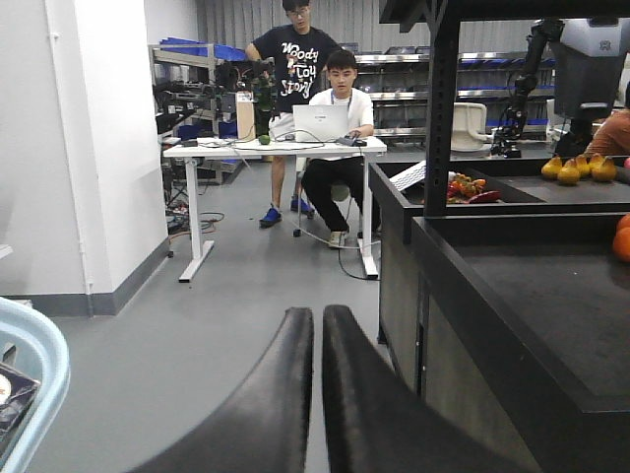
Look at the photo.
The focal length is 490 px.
Input: Less than 600cm between the lens and the spot at pixel <150, 224>?
Output: Yes.
Input: Estimate, in the real 3D scene, the distance from the spot at pixel <600, 298> to the spot at pixel <601, 250>.
Output: 29cm.
Input: Is the spot at pixel <600, 298> less than 200cm out from the lens?
Output: Yes.
Input: is the spot at pixel <14, 64> more distant from the lens than the spot at pixel <117, 109>
Output: No.
Input: I'm trying to figure out if the spot at pixel <594, 334> or the spot at pixel <19, 43> is closer to the camera. Which?
Output: The spot at pixel <594, 334>.
Input: How far off is the spot at pixel <594, 334> from the spot at pixel <14, 64>?
Output: 227cm.
Input: Let me know the depth of the spot at pixel <601, 250>.
Output: 112cm.
Input: How far do you reckon the spot at pixel <117, 109> is from the spot at pixel <19, 43>?
Output: 49cm.
